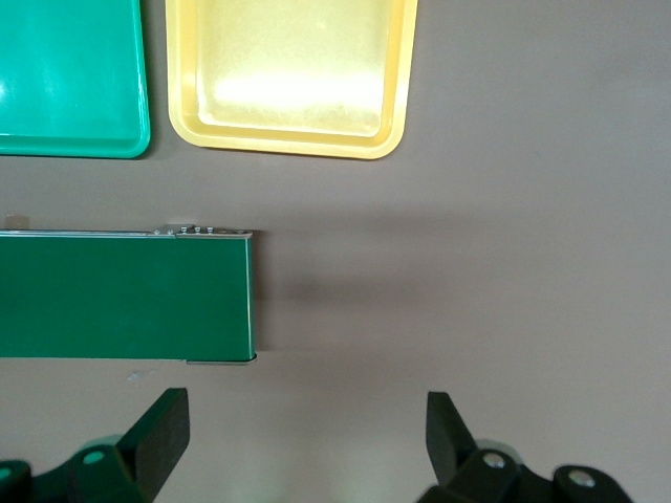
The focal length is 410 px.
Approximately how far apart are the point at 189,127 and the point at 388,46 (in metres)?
0.243

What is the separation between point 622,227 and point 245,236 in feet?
1.546

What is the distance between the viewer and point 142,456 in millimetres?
115

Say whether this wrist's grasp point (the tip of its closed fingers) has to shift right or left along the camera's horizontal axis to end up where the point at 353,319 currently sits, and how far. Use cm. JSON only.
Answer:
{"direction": "right", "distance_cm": 3.2}

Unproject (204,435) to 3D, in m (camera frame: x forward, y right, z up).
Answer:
(0.592, -0.196, -0.268)

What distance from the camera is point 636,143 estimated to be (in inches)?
19.19

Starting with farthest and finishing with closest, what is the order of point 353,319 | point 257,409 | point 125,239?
1. point 257,409
2. point 353,319
3. point 125,239

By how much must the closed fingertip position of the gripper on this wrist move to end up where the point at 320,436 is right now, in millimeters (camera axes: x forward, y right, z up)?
(430, -16, -210)

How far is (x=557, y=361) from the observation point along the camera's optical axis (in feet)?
1.849

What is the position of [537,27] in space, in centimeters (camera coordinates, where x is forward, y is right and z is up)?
(45.4, 22.5, 25.5)

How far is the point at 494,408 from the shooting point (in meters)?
0.583

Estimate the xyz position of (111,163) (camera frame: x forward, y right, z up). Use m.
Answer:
(0.491, -0.276, 0.109)

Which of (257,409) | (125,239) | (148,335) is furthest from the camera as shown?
(257,409)

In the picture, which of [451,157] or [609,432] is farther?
[609,432]

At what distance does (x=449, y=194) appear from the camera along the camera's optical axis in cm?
50.3

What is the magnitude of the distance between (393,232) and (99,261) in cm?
34.6

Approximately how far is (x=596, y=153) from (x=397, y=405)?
0.419 metres

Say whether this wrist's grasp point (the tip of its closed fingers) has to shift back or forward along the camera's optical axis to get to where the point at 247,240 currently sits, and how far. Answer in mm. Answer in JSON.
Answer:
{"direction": "forward", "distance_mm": 291}

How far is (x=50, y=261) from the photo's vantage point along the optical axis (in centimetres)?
45.1

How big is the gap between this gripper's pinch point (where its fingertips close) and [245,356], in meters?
0.349

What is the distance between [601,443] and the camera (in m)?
0.600

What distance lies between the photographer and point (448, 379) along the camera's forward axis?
570 millimetres

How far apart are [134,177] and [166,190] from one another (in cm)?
4.0

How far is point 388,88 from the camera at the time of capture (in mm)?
464

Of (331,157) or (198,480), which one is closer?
(331,157)

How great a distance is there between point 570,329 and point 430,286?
0.207m

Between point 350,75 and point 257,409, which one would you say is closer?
point 350,75
